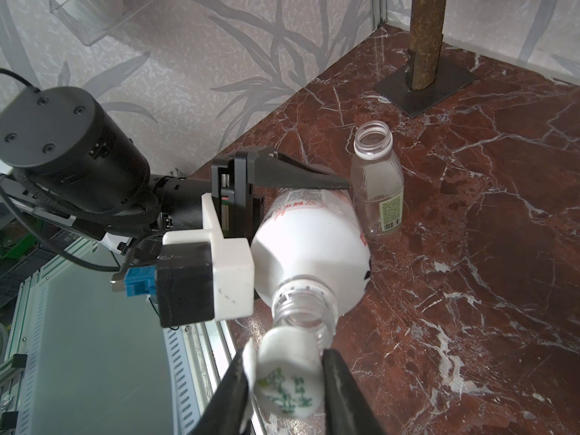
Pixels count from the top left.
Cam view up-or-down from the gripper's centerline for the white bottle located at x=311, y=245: up
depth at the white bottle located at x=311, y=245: 131 mm
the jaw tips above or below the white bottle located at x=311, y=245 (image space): below
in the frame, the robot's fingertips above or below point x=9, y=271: below
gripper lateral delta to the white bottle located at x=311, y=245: right 13 mm
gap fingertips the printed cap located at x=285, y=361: 13 mm
